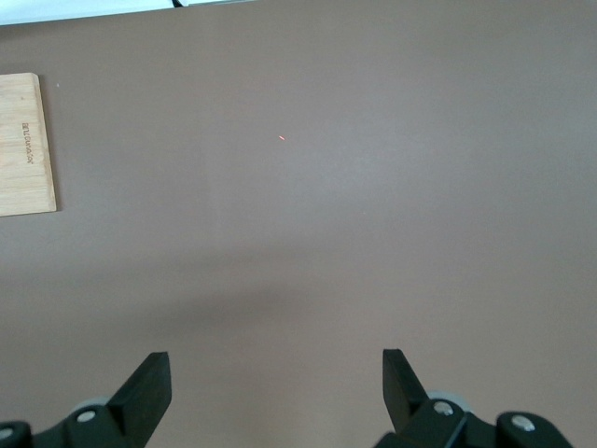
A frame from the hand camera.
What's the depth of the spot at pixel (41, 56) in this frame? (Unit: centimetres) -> The camera is 62.2 centimetres from the spot at pixel (41, 56).
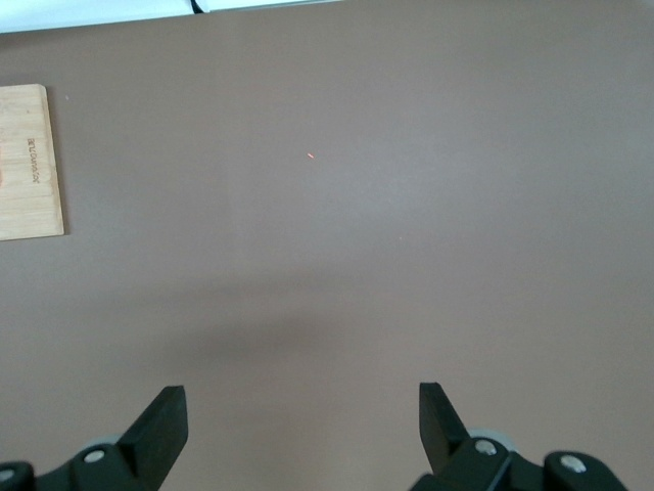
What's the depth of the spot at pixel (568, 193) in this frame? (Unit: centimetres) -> The camera is 63.0 centimetres from the spot at pixel (568, 193).
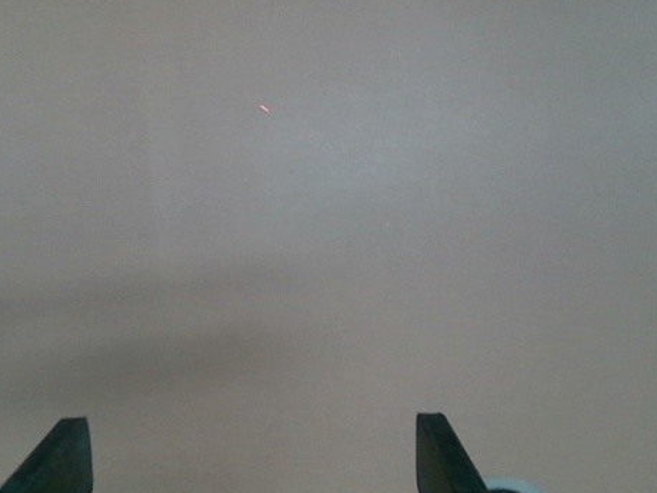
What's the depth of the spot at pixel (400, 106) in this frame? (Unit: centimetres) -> The camera is 63.7 centimetres from the spot at pixel (400, 106).
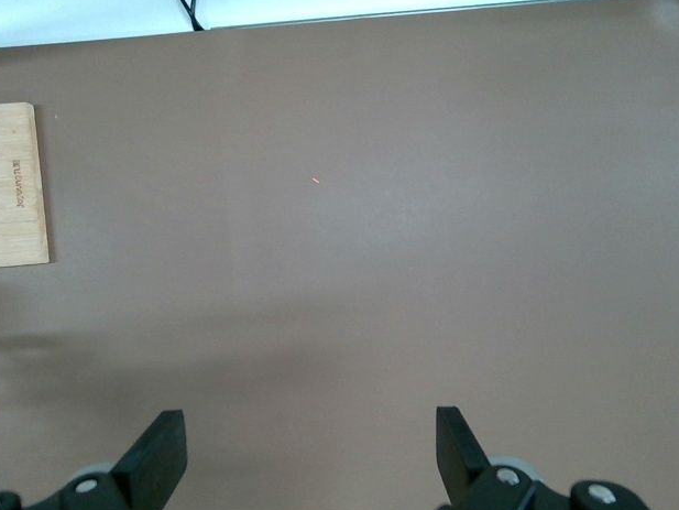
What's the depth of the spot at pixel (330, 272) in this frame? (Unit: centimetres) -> The camera is 64.4 centimetres from the spot at pixel (330, 272).
